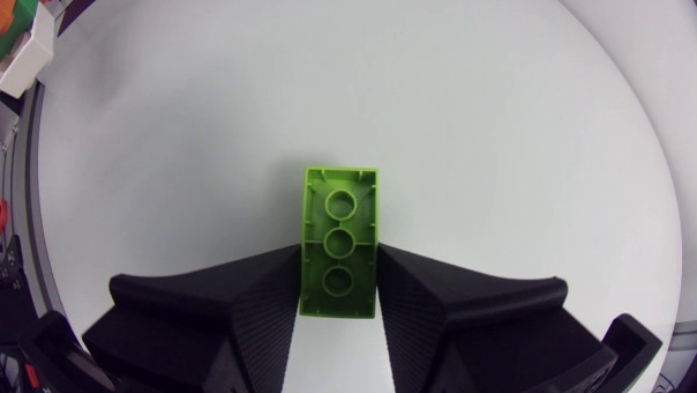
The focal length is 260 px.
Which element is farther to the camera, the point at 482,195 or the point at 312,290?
the point at 482,195

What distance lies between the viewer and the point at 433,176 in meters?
0.162

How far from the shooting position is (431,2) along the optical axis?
0.691 ft

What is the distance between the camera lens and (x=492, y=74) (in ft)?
0.627

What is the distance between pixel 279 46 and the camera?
179 millimetres

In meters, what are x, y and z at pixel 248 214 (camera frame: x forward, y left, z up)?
(0.148, 0.059, -0.011)

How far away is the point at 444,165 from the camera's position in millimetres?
165

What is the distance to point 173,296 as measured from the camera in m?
0.038

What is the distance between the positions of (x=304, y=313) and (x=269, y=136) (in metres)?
0.109

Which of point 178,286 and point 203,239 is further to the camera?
point 203,239

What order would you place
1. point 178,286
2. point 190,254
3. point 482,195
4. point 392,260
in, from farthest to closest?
point 482,195 > point 190,254 > point 392,260 > point 178,286

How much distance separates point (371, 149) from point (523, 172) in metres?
0.121

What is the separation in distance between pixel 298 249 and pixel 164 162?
12.8cm

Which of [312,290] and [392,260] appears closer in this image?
[392,260]

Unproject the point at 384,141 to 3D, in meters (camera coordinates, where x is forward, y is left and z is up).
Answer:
(0.165, -0.023, 0.035)

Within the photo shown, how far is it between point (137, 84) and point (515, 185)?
1.071 ft

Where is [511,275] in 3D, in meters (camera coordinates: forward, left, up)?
(0.150, -0.112, -0.056)

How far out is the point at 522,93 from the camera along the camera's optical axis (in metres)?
0.190

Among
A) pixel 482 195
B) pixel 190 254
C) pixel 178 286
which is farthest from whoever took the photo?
pixel 482 195

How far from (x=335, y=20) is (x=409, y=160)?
141mm

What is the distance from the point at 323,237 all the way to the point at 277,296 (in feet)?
0.151

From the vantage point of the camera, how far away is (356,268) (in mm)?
109

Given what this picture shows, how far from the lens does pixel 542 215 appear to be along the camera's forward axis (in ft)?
0.532
